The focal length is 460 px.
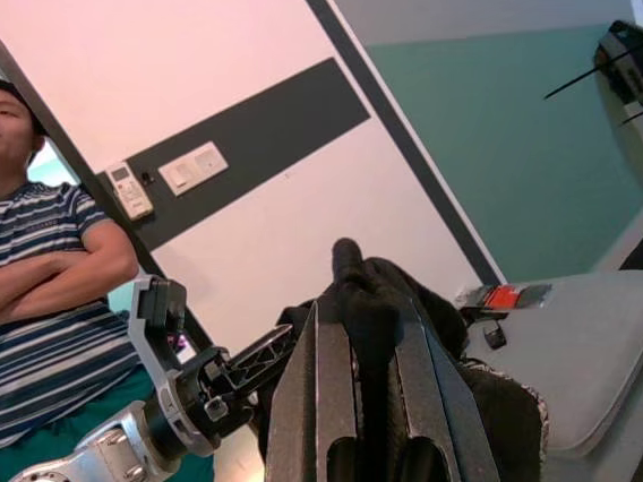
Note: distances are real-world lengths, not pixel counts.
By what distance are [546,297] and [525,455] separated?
124.2cm

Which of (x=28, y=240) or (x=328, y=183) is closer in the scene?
(x=28, y=240)

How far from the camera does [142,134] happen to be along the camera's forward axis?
1.156 meters

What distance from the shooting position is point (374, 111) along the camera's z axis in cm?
144.7

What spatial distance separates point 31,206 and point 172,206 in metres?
0.315

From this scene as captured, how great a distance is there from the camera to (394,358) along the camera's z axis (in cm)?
8.0

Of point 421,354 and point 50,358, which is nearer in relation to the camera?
point 421,354

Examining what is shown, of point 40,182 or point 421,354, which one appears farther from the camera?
point 40,182

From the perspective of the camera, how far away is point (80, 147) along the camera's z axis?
1098mm

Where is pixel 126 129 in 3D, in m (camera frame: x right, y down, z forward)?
(-0.494, -0.282, 1.143)

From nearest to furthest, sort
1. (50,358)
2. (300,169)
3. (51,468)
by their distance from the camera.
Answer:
1. (51,468)
2. (50,358)
3. (300,169)

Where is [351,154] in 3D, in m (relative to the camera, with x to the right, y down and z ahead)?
(0.091, -0.265, 1.386)

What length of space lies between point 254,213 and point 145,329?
0.934m

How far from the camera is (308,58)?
138.1 centimetres

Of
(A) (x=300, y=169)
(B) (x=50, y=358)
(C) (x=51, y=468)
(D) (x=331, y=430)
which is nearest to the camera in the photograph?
(D) (x=331, y=430)

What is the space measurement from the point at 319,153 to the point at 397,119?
31.9cm

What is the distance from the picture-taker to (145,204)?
44.48 inches

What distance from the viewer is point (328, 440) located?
6.7cm

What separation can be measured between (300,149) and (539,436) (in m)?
1.267

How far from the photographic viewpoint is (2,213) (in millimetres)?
913

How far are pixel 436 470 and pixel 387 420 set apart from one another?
1.1cm

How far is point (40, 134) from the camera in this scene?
1017 millimetres

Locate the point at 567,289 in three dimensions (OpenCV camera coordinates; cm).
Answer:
(63.7, 12.4, 118.0)
